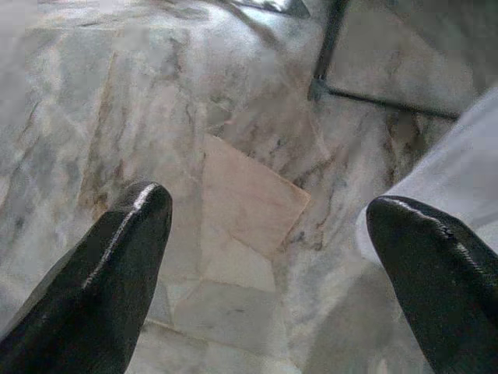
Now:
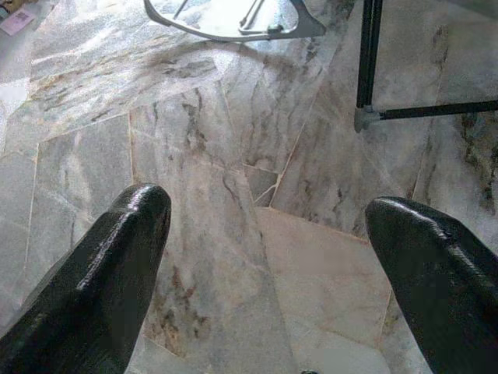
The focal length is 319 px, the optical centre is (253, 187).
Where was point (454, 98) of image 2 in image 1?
[391, 100]
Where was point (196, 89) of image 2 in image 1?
[186, 29]
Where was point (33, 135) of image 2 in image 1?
[21, 18]
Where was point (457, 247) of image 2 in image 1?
on the gripper
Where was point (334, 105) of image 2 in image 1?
[297, 77]
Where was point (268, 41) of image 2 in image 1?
[260, 11]
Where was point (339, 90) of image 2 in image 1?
[304, 67]
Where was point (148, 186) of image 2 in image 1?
on the gripper
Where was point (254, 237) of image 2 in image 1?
[198, 155]
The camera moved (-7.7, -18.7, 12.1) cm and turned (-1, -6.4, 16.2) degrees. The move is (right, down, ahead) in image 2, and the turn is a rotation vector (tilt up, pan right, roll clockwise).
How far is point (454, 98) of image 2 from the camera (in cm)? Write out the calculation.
In image 1: (391, 100)
Lens distortion: small
Without the rotation = (391, 100) rotated by (1, 6.4, -16.2) degrees = (403, 47)
Shift in x = 403 - 454 = -51 px
Pixels from centre = 403 - 253 = 150 px
Depth = (focal length × move right - pixels from centre × move ahead) / shift = (319 × (-7.7) - 150 × 12.1) / (-51) = (-2456.3 - 1815) / (-51) = -4271.3 / (-51) = 83.8 cm
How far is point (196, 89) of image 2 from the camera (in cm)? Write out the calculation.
In image 1: (186, 29)
Lens distortion: small
Without the rotation = (186, 29) rotated by (1, 6.4, -16.2) degrees = (180, 46)
Shift in y = 46 - 89 = -43 px
Pixels from centre = 46 - 187 = -141 px
Depth = (focal length × move down - pixels from centre × move ahead) / shift = (319 × (-18.7) - (-141) × 12.1) / (-43) = (-5965.3 - (-1706.1)) / (-43) = -4259.2 / (-43) = 99.1 cm
